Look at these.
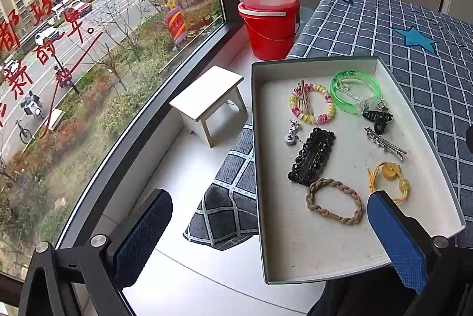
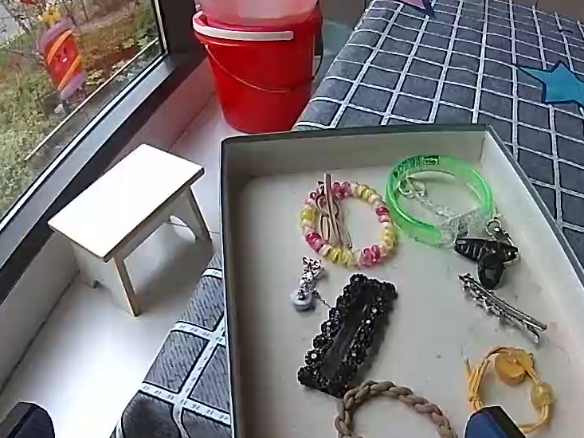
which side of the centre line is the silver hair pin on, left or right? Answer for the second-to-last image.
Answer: Right
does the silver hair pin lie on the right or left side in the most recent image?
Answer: Right
